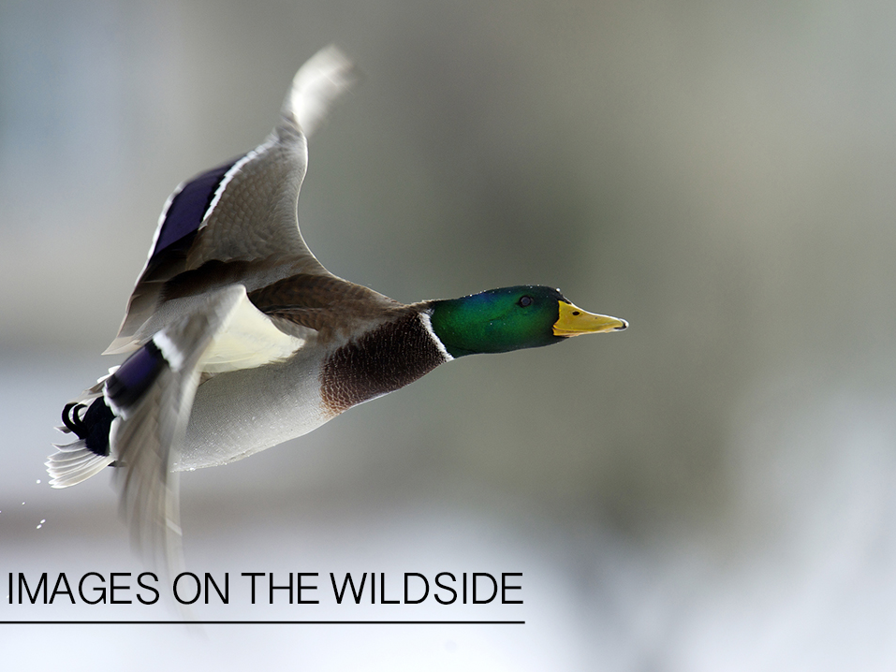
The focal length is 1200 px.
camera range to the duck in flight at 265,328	101 cm
